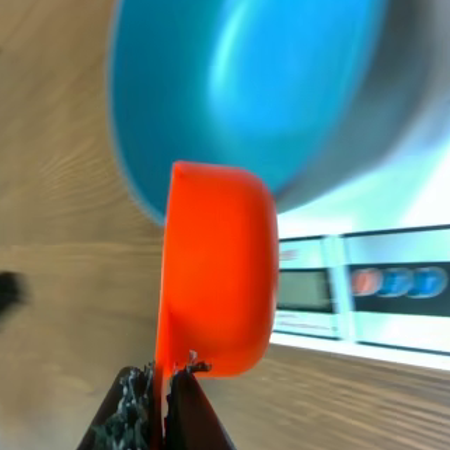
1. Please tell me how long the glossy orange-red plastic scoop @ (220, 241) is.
0.052 m
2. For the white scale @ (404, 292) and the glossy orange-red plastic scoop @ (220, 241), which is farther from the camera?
the white scale
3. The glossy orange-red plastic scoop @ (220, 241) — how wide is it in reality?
0.027 m
